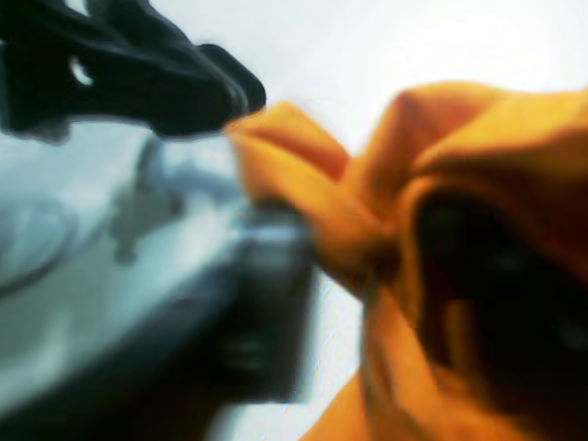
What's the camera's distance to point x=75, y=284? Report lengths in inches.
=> 11.7 in or so.
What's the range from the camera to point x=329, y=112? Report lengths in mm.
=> 291 mm from the camera.
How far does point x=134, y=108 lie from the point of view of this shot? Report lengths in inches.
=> Depth: 8.6 in.
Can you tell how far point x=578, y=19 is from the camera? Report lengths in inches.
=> It's about 10.1 in away.
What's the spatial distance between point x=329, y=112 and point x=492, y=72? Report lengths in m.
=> Close to 0.095 m.
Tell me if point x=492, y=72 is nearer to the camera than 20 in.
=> Yep.
